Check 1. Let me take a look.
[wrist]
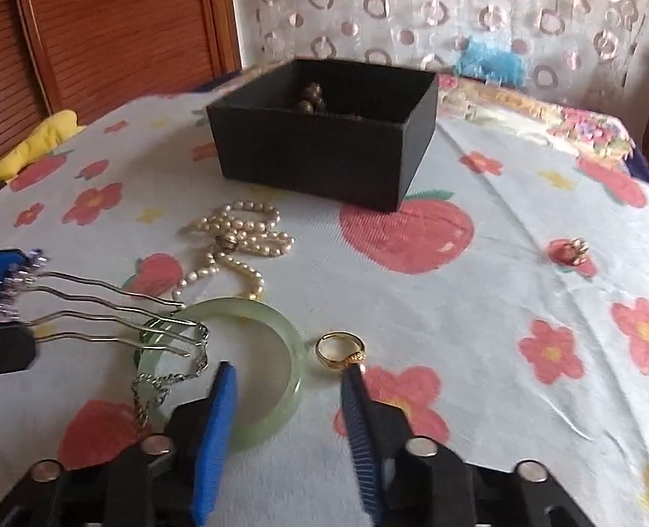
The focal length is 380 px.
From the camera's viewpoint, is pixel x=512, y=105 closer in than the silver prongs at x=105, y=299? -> no
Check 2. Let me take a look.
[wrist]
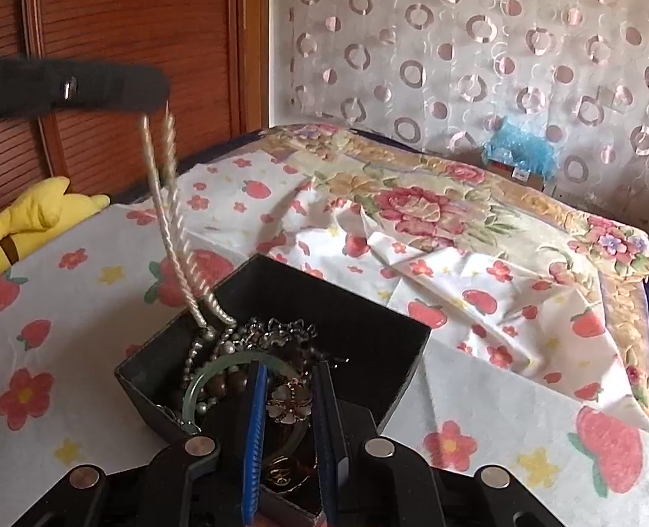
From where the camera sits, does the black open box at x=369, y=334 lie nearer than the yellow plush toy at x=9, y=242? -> yes
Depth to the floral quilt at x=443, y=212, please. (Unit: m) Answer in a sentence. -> In camera coordinates, the floral quilt at x=443, y=212 has a depth of 1.022 m.
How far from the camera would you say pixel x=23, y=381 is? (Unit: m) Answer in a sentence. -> From the lens, pixel x=23, y=381 is about 0.208 m away.
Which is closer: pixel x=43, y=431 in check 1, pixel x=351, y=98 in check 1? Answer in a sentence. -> Of the two, pixel x=43, y=431 in check 1 and pixel x=351, y=98 in check 1, the one nearest the camera is pixel x=43, y=431 in check 1.
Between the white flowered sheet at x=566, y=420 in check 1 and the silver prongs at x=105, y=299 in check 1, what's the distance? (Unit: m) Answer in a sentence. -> The white flowered sheet at x=566, y=420 in check 1 and the silver prongs at x=105, y=299 in check 1 sit about 0.231 m from each other.
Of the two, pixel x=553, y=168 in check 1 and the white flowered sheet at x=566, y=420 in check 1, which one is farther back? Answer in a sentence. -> In terms of distance to the camera, between pixel x=553, y=168 in check 1 and the white flowered sheet at x=566, y=420 in check 1 the larger belongs to pixel x=553, y=168 in check 1.
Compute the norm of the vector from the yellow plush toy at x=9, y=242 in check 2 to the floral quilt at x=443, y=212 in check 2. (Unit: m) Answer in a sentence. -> The yellow plush toy at x=9, y=242 in check 2 and the floral quilt at x=443, y=212 in check 2 are 1.035 m apart.
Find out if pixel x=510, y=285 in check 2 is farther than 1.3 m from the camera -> no
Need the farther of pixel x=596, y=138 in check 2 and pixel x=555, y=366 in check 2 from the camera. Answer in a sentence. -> Of pixel x=596, y=138 in check 2 and pixel x=555, y=366 in check 2, the more distant from the viewpoint is pixel x=596, y=138 in check 2.
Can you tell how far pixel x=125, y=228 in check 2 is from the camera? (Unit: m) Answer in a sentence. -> The camera sees pixel x=125, y=228 in check 2 at a depth of 0.376 m.
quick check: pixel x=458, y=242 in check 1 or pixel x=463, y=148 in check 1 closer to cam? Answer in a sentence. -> Between pixel x=463, y=148 in check 1 and pixel x=458, y=242 in check 1, the nearer to the camera turns out to be pixel x=458, y=242 in check 1.
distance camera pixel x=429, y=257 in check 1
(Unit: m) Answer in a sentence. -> The image puts pixel x=429, y=257 in check 1 at a depth of 0.192 m.
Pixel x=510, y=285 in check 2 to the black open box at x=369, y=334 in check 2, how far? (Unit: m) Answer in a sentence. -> distance from pixel x=510, y=285 in check 2 to the black open box at x=369, y=334 in check 2 is roughly 0.669 m
